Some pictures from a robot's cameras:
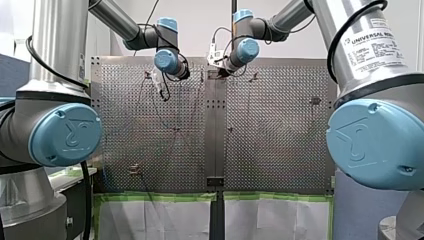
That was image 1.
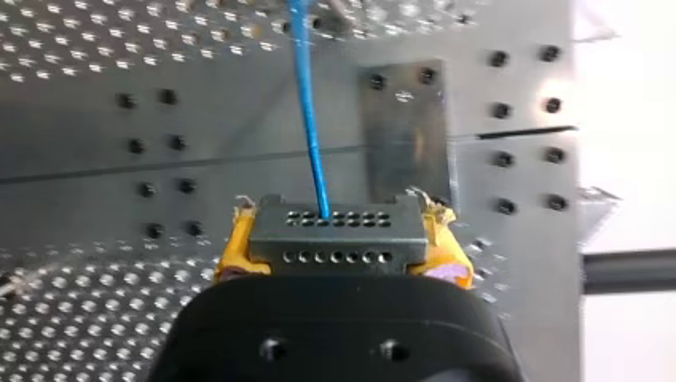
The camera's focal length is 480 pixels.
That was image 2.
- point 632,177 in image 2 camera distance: 334 millimeters
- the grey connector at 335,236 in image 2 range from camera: 113 millimeters
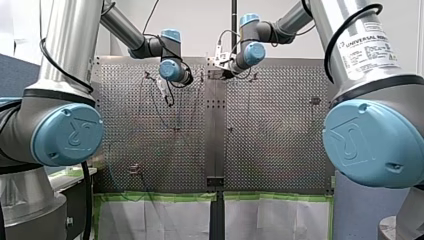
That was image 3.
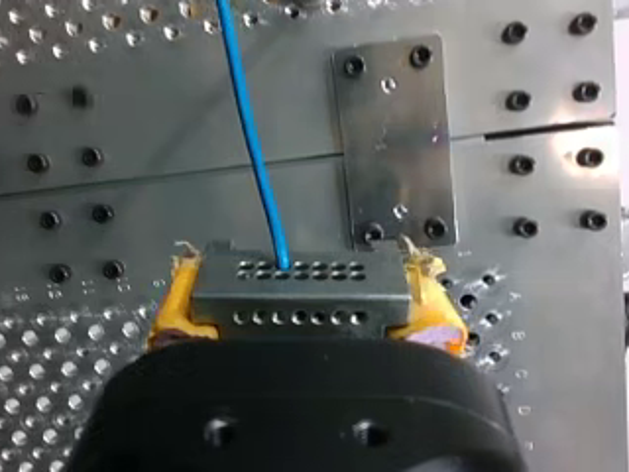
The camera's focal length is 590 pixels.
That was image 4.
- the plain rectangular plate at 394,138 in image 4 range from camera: 305 millimeters
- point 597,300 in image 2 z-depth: 357 millimeters
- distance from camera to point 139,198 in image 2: 343 millimeters
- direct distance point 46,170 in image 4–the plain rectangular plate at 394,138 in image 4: 185 millimeters
